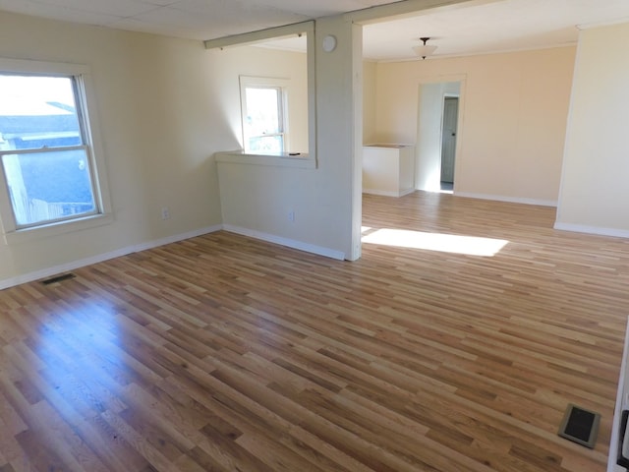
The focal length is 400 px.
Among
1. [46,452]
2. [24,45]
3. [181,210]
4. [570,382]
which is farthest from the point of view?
[181,210]

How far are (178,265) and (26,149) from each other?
174 cm

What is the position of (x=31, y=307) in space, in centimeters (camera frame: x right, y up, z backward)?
(-235, -59, -337)

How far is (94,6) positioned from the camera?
3.30 metres

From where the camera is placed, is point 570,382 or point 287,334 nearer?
point 570,382

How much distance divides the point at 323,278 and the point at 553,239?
3.02 m

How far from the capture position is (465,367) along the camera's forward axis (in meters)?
2.46

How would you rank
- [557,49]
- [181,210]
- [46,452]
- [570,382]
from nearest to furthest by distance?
1. [46,452]
2. [570,382]
3. [181,210]
4. [557,49]

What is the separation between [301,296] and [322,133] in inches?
67.6

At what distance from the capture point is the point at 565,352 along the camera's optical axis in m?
2.59

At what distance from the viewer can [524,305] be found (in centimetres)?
324

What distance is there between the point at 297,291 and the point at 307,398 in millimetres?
1430

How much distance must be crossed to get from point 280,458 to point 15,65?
3888 mm

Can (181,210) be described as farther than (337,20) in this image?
Yes

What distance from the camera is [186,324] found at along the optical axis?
3027 mm

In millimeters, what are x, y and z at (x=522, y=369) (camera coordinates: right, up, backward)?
(1245, -798, -2426)

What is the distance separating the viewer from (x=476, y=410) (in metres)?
2.10

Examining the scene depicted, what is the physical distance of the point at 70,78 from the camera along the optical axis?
3992mm

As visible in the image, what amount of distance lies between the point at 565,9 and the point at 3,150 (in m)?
5.39

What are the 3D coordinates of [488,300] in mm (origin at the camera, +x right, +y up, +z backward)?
(1436, -530, -3334)

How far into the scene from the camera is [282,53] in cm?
605

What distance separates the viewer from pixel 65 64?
3.84 m

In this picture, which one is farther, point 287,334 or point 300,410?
point 287,334
